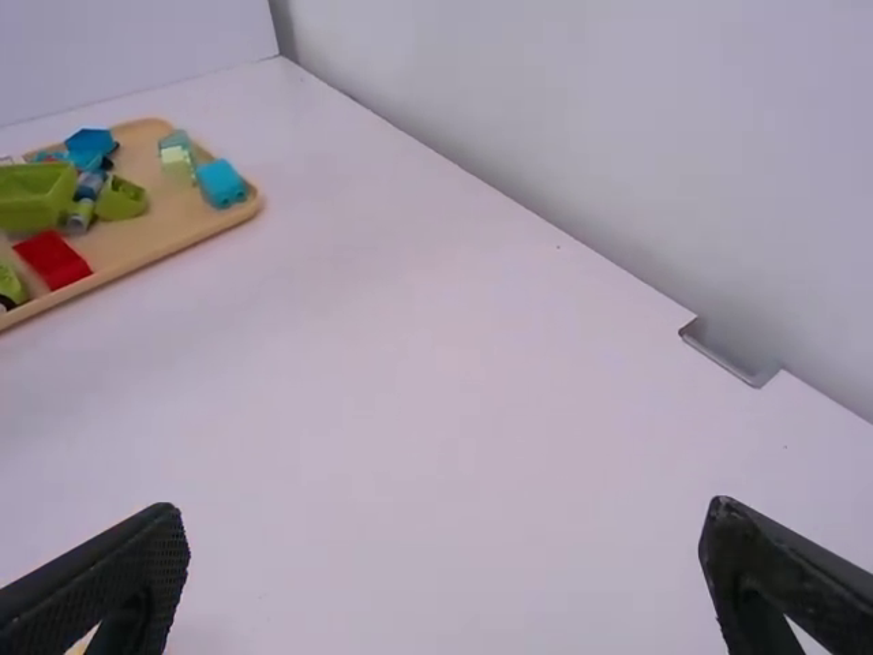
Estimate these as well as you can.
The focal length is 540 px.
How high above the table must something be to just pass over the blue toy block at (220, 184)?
33 mm.
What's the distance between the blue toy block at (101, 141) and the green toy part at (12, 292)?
239 mm.
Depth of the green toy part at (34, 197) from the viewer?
456 mm.
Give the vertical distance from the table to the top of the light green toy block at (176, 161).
35 mm.
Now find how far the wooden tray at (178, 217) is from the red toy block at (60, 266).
112 mm.
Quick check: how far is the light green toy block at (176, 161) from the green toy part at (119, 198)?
64 mm.
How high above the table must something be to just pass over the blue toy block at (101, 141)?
32 mm.
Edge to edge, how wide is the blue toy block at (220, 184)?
37 mm.
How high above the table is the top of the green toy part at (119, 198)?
32 mm.
